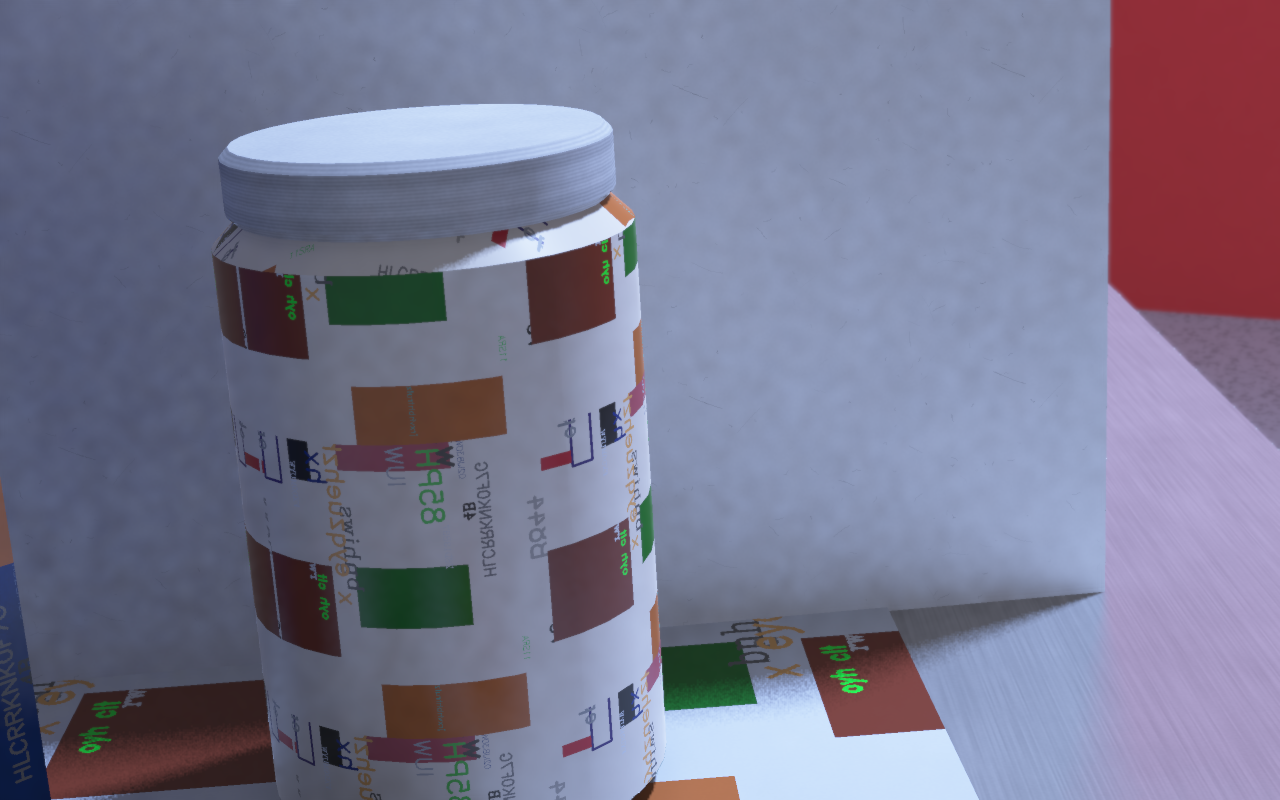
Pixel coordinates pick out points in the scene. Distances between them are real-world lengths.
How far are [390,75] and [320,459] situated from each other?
0.420ft

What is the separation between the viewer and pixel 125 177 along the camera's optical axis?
465 millimetres

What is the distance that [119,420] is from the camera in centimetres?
48.1

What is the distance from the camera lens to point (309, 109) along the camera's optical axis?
1.523 ft

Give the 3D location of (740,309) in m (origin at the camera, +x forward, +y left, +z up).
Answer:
(0.487, -0.025, 0.023)

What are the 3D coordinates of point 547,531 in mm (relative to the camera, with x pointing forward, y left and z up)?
(378, 18, -26)

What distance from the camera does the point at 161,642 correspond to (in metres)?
0.498

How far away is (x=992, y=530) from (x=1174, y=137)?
9.586ft

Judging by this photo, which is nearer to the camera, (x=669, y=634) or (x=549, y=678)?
(x=549, y=678)

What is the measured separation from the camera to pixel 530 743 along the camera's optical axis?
0.387 meters

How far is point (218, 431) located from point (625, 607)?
138 millimetres

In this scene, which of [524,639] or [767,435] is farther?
[767,435]

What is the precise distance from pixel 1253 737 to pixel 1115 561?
11.0cm

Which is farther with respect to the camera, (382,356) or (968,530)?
(968,530)

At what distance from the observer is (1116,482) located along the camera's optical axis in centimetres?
60.0

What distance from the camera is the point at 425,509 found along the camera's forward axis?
37.0 centimetres

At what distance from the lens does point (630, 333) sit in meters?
0.391

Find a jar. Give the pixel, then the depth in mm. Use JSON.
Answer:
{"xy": [444, 454], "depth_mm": 367}
